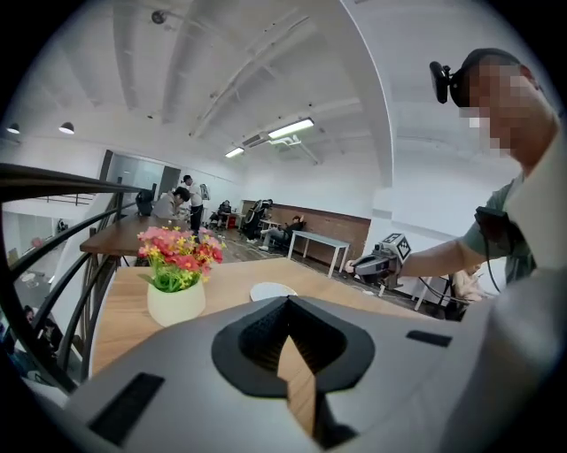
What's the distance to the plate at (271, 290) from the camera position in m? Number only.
0.42
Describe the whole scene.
A gripper reaches over a wooden table that has a white pot of pink, red and yellow flowers and a round white object on it. On the right, a person wearing a headband device holds another handheld device. Behind them is a bright room with white walls, a sloping beamed ceiling, tables and several other people.
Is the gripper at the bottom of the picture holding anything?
No, its jaws are open and there is nothing between them.
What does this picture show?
It shows a wide-angle view over a gripper of a wooden table with a pot of colorful flowers, in a large white room with people in it.
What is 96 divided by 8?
96 divided by 8 is 12.
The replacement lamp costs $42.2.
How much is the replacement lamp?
$42.2
